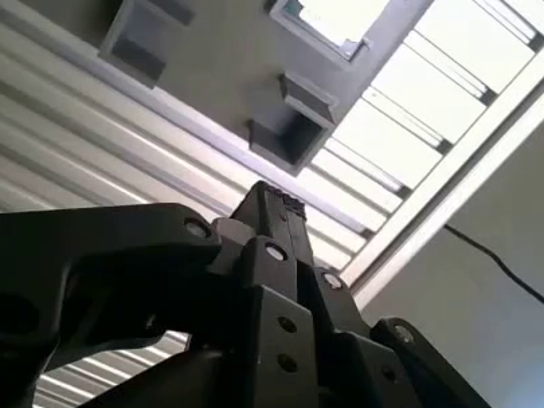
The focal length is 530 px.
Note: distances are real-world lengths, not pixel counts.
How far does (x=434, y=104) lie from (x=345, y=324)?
26.3cm

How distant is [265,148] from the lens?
303mm

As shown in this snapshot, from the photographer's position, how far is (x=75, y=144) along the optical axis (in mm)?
341

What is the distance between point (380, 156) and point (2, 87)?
242mm

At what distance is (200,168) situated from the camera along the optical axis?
0.355 metres

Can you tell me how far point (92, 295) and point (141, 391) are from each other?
2.7 cm

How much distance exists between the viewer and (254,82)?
321 mm

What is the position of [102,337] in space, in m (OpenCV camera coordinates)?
(-0.033, 0.026, 0.100)

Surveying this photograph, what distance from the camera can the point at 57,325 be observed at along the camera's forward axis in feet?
0.231

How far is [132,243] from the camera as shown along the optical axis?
9.4 cm

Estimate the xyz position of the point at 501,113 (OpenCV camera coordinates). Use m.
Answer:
(0.146, -0.057, 0.345)

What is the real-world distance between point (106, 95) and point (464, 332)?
146.9 centimetres

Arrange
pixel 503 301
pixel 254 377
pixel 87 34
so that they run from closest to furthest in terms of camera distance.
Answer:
pixel 254 377
pixel 87 34
pixel 503 301

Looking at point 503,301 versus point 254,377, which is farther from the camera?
point 503,301

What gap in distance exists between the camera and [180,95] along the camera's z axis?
1.064 ft

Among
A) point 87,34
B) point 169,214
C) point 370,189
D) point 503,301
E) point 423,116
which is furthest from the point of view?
point 503,301

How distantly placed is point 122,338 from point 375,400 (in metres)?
0.051

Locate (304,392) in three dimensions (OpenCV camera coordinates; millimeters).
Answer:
(5, 28, 77)

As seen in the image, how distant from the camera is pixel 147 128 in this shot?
13.34 inches

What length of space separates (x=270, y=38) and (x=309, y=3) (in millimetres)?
32

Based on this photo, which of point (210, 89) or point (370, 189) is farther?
point (370, 189)

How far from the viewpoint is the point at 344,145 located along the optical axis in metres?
0.351

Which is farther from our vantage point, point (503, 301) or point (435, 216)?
point (503, 301)
